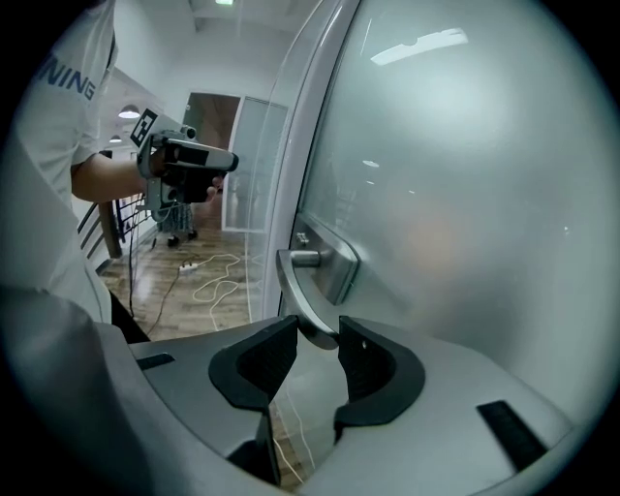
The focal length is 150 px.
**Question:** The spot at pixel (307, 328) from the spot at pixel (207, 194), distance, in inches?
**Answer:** 9.2 inches

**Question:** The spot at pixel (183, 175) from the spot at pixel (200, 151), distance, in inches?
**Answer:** 2.6 inches

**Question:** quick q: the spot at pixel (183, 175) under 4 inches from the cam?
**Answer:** No

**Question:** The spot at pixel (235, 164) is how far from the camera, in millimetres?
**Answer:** 169 millimetres

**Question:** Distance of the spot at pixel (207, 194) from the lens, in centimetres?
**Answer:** 19.3 centimetres

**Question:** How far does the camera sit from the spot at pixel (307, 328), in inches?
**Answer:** 3.7 inches

